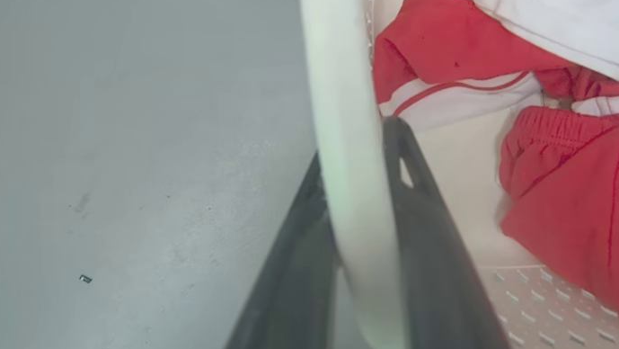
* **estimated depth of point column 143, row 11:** 0.456 meters
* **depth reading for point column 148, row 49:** 0.454 meters
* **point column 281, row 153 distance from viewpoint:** 0.439 meters
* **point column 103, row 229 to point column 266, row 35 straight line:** 0.241 meters
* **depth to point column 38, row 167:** 0.464 meters
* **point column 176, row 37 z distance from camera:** 0.451 meters
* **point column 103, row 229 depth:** 0.458 meters
